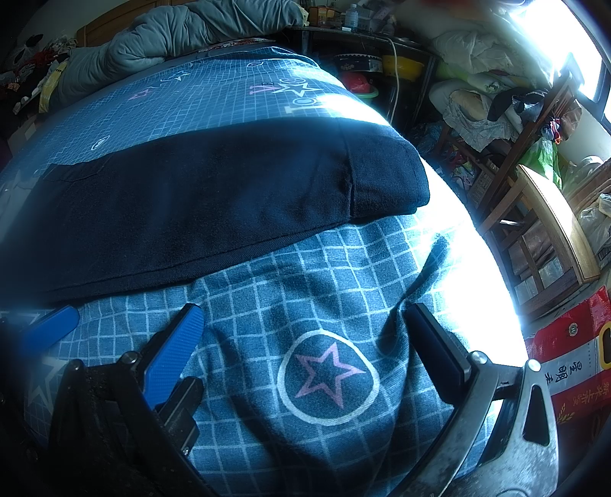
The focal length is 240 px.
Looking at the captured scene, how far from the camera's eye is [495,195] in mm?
814

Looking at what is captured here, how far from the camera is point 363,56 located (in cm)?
87.5

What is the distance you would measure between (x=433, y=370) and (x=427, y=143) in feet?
4.419

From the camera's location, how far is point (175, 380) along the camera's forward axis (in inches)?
2.70

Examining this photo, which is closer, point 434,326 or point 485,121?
point 434,326

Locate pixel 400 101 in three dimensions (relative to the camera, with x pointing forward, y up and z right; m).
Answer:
(1.035, 0.790, 0.536)

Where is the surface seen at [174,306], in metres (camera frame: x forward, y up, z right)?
(0.104, -0.030, -0.064)

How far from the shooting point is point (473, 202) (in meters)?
0.933

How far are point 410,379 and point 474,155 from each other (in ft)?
3.915

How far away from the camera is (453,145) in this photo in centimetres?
94.7

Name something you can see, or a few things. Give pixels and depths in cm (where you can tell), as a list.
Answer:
- dark shelf (363, 50): 83.1 cm
- wooden chair (554, 229)
- red printed sack (565, 367)
- garment (199, 207)

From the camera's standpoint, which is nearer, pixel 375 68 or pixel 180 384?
pixel 180 384

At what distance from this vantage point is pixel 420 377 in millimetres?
82

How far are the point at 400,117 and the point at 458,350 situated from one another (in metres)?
1.398

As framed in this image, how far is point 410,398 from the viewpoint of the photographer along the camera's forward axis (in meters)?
0.078

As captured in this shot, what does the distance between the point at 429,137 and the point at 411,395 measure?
1.350 metres

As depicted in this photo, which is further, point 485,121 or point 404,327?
point 485,121

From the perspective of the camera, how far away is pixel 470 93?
2.293 ft
